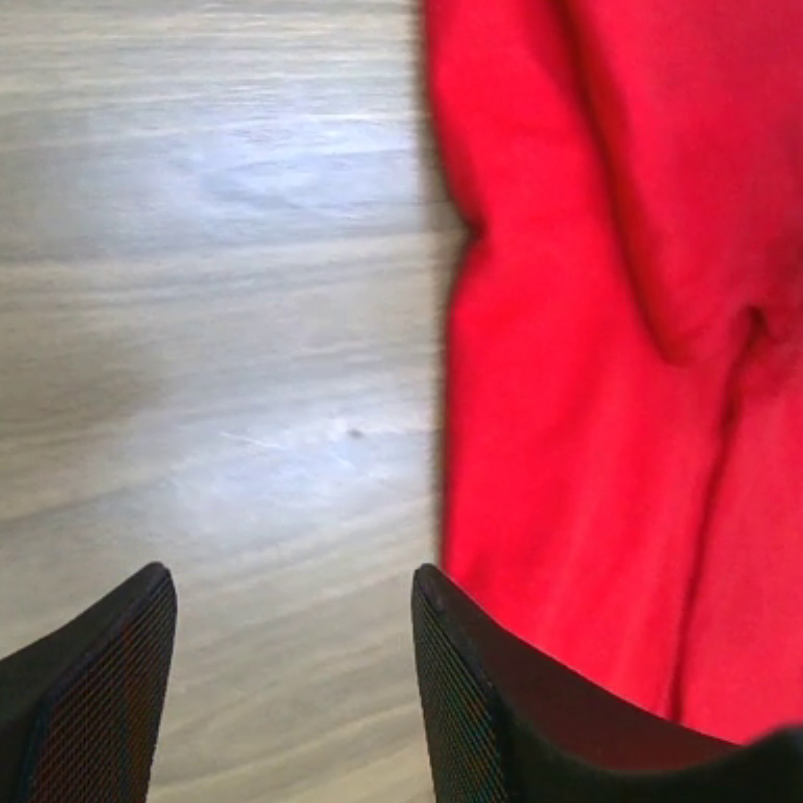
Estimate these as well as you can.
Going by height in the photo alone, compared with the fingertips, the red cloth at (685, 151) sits higher.
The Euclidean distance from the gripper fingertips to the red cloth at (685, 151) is 7.6 in.
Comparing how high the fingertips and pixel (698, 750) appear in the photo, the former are higher.
